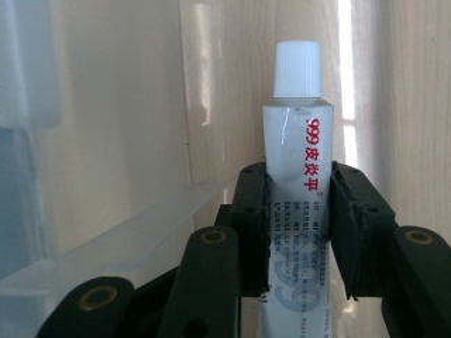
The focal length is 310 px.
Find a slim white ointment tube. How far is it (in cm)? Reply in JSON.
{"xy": [296, 114], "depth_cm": 8.5}
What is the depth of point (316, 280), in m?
0.093
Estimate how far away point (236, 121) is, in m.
0.146
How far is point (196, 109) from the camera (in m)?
0.145
